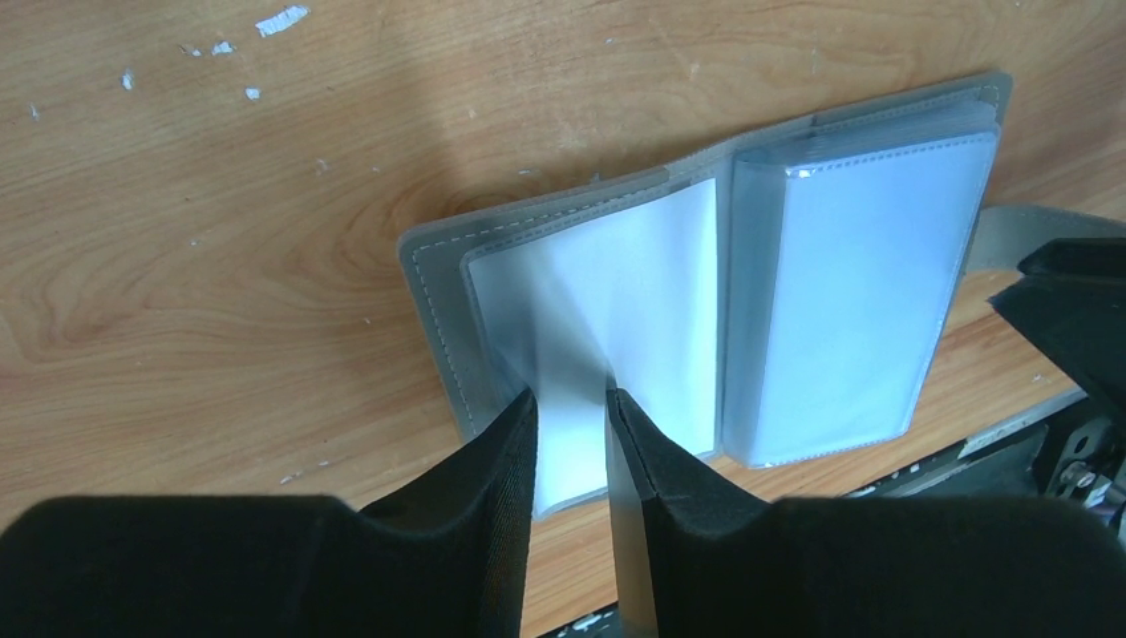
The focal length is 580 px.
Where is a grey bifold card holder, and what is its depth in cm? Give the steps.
Location: (729, 279)
Edge pixels: (446, 389), (971, 243)
Size in pixels = sqrt((971 - 446)^2 + (389 - 243)^2) = 545 px
Actual size: about 13.6 cm
Depth = focal length * actual size / size in pixels = 580 * 13.6 / 545 = 14.5 cm
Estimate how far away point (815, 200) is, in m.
0.128
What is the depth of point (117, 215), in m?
0.102
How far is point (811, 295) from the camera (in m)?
0.142
